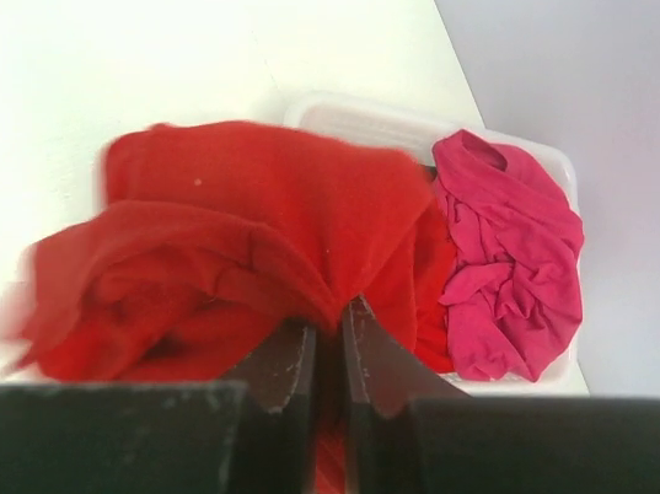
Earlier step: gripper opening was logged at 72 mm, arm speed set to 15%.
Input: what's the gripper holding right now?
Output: a piece of red fabric
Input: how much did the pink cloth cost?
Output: can't tell from the photo
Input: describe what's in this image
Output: A dark gripper holds up red fabric over a pale surface, with a crumpled pink cloth in a whitish, translucent-looking bin behind it.
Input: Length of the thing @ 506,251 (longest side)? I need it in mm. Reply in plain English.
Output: That's around 234 mm.
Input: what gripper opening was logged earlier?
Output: The gripper opening was logged at 72 mm.
